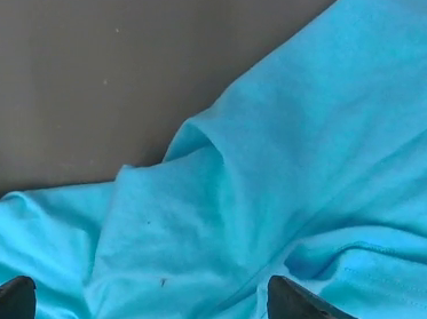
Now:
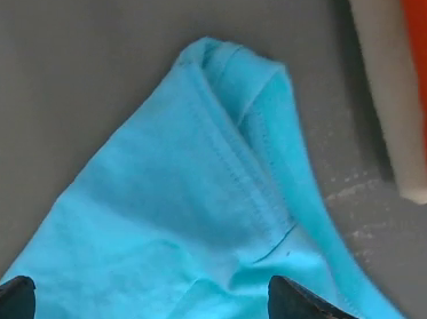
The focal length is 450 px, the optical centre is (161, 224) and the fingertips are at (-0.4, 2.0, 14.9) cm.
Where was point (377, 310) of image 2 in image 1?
out of view
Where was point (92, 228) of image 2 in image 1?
[370, 30]
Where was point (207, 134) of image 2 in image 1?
out of view
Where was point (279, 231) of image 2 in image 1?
out of view
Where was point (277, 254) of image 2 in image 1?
out of view
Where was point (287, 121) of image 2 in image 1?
out of view
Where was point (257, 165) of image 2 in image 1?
out of view
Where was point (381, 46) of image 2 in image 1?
out of view
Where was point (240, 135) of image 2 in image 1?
out of view
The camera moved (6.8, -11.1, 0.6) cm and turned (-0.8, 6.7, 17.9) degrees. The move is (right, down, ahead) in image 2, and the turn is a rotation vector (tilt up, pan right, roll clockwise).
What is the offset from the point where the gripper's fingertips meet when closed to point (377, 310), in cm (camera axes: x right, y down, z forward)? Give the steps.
In image 1: out of view, so can't triangulate
Depth ~ 19.7 cm
Right of the camera = (x - centre x) * depth / focal length = (377 - 161) * 19.7 / 450 = 9.5 cm
Down from the camera = (y - centre y) * depth / focal length = (310 - 224) * 19.7 / 450 = 3.8 cm
Offset = (right, down, depth) - fingertips = (9.5, 3.8, 19.7) - (-0.4, 2.0, 14.9) = (9.9, 1.8, 4.8) cm
Between the fingers? no
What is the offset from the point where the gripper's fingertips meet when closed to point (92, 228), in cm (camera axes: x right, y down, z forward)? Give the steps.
In image 1: (370, 30)
Lens distortion: small
With the camera's turn undone = (370, 30) rotated by (0.8, -6.7, -17.9) degrees = (244, -15)
Shift in y = -15 - 228 = -243 px
Pixels from centre = -15 - 224 = -239 px
Depth = (focal length * move down - pixels from centre * move ahead) / shift = (450 * (-11.1) - (-239) * 0.6) / (-243) = (-4995 - (-143.4)) / (-243) = -4851.6 / (-243) = 20.0 cm
Right of the camera = (x - centre x) * depth / focal length = (92 - 161) * 20.0 / 450 = -3.1 cm
Down from the camera = (y - centre y) * depth / focal length = (228 - 224) * 20.0 / 450 = 0.2 cm
Offset = (right, down, depth) - fingertips = (-3.1, 0.2, 20.0) - (-0.4, 2.0, 14.9) = (-2.7, -1.8, 5.1) cm
Between the fingers? no
